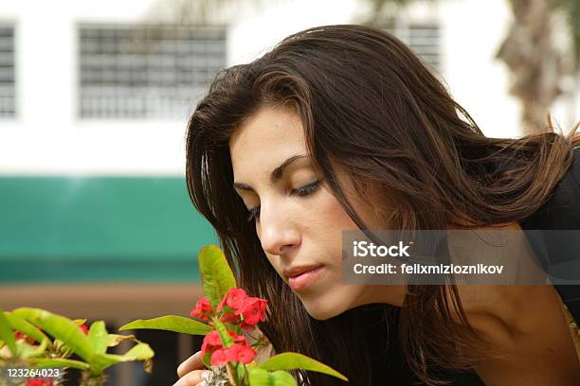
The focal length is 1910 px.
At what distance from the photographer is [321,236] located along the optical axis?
2.90m

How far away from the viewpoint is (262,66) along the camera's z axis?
332 cm

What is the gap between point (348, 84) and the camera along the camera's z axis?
3.10 m

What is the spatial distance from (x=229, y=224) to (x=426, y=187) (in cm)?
50

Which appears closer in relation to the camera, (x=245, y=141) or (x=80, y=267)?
(x=245, y=141)

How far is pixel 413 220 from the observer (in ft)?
10.1

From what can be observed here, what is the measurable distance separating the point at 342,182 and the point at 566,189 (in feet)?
1.78

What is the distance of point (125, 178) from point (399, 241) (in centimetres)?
1239

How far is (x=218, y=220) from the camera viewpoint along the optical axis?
11.5 feet

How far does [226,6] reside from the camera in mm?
15504

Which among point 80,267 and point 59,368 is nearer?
point 59,368

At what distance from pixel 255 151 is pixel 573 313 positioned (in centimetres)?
63

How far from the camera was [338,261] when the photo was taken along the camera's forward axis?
2.92m

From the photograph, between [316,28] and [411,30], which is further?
[411,30]

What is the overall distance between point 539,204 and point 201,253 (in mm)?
1028

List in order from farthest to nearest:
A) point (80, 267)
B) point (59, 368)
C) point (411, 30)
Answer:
point (411, 30) → point (80, 267) → point (59, 368)

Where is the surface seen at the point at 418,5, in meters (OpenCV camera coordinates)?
(1.16, -1.70, 17.20)

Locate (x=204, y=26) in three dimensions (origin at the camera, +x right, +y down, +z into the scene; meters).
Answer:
(-0.71, -1.38, 15.82)

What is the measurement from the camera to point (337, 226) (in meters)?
2.95

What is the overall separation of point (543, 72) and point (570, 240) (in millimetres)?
13265

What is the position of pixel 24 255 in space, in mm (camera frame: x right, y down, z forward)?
(-2011, 477, 14439)

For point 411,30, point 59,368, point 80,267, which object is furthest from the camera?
point 411,30

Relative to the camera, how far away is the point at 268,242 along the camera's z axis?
9.32 feet
